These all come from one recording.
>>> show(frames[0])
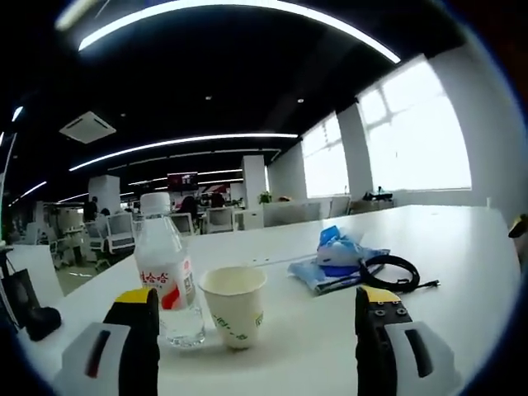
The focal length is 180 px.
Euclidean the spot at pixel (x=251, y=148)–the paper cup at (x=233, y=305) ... 5.8m
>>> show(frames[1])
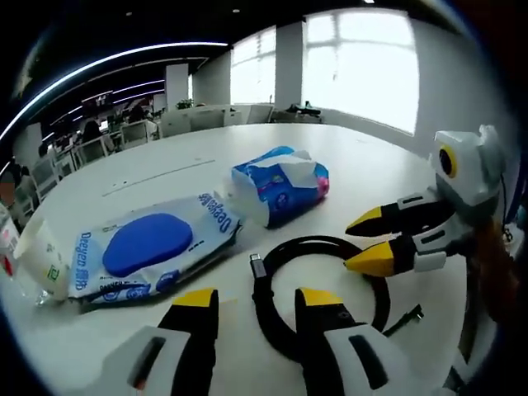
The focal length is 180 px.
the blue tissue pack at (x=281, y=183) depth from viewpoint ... 0.2m
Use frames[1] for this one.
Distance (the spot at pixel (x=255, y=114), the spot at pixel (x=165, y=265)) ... 2.3m
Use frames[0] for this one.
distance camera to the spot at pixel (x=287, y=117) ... 4.2m
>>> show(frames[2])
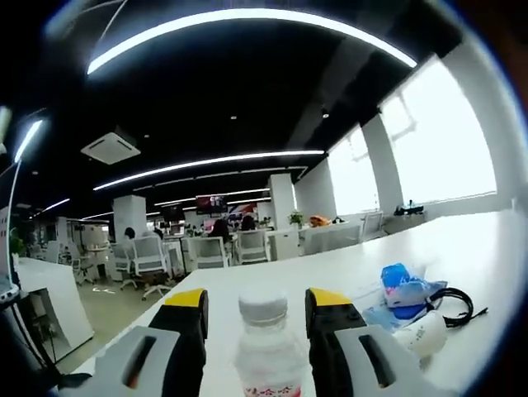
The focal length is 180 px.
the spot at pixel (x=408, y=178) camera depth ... 2.1m
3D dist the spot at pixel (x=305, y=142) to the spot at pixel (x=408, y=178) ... 3.1m
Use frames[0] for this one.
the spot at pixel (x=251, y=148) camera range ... 5.5m
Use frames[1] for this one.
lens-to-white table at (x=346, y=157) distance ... 0.5m
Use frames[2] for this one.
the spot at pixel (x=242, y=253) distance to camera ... 2.8m
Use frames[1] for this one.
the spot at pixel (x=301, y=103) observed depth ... 2.1m
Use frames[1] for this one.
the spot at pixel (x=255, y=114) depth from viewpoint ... 2.1m
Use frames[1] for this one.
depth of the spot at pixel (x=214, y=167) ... 0.4m
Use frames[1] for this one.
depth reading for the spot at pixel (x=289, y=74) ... 2.0m
